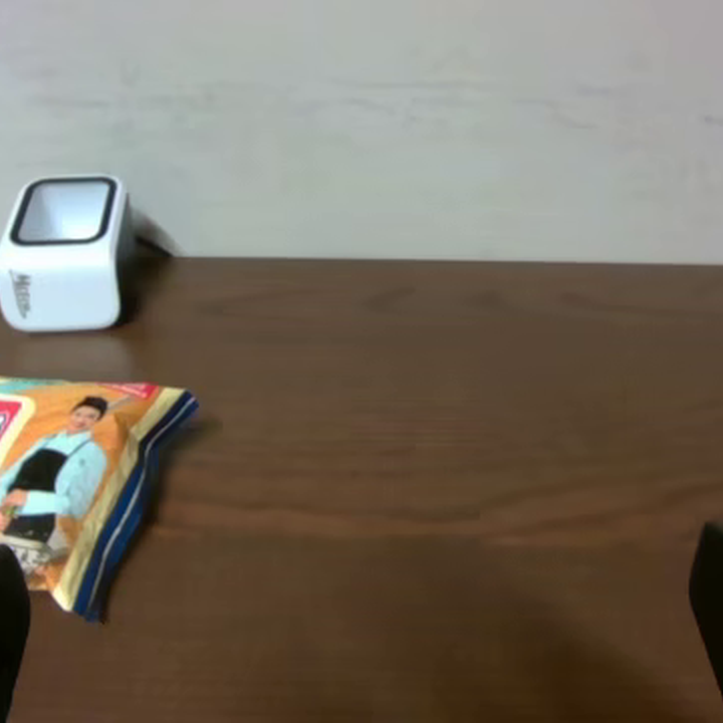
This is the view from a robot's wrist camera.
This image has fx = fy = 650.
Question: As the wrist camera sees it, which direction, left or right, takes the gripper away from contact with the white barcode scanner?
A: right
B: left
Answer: A

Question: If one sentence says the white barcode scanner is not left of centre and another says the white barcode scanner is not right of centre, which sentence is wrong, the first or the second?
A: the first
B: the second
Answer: A

